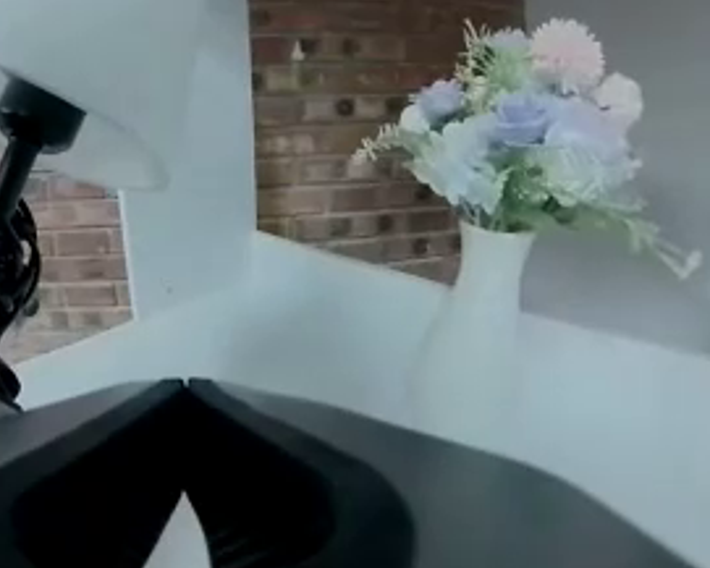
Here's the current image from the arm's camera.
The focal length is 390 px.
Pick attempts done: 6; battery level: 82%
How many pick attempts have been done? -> 6 pick attempts have been done.
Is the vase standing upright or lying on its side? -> Standing upright
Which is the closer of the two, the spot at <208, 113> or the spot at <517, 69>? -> the spot at <517, 69>
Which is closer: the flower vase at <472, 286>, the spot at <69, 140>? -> the spot at <69, 140>
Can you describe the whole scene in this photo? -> A pale vase holding a bouquet of pastel flowers stands on a white surface. Behind it are areas of brick and a plain grey wall, with white panels to the left. Dark gripper jaws fill the bottom of the view, and part of a black object shows at the left edge.
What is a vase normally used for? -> A vase is normally used to hold and display flowers.
